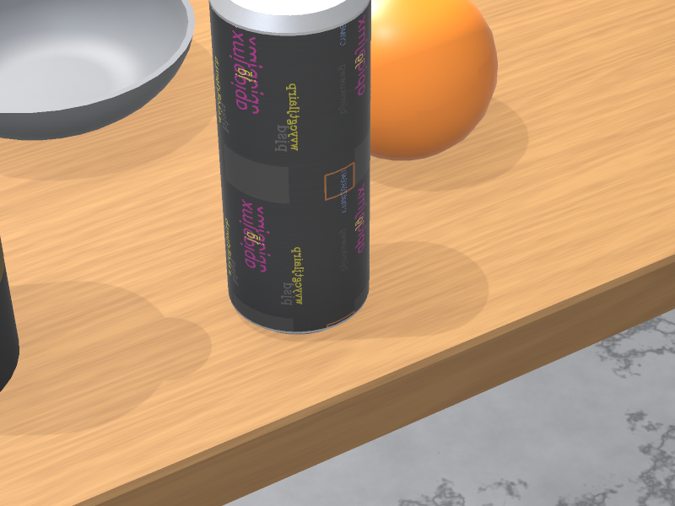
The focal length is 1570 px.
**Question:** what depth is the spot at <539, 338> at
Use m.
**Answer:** 0.591 metres

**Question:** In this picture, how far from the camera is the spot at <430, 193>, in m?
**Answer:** 0.642 metres

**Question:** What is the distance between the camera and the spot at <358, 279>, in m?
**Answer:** 0.569 metres

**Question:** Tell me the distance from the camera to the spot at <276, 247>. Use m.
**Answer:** 0.545 metres

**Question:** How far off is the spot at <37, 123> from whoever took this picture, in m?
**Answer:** 0.633 metres

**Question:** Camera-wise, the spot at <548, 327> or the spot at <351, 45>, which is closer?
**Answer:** the spot at <351, 45>

